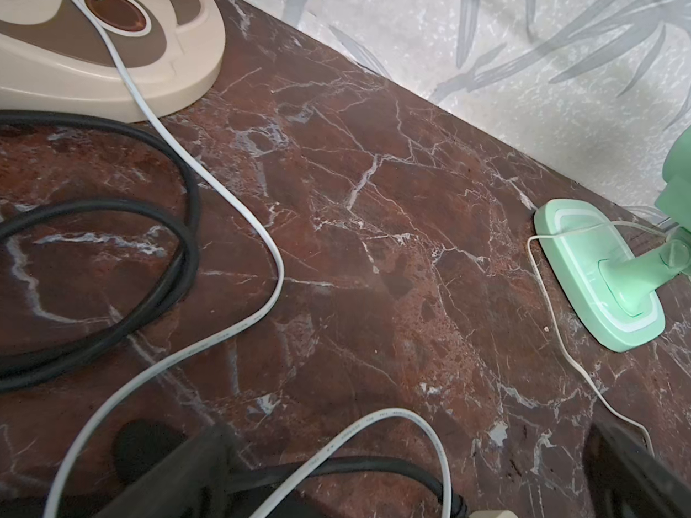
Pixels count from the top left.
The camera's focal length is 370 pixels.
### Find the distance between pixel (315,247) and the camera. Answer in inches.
11 in

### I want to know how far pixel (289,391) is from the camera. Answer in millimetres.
228 mm

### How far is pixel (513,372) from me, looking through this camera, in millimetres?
307 mm

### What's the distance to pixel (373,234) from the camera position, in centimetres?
31 cm

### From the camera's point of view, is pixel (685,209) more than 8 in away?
yes

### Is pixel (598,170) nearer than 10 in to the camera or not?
no

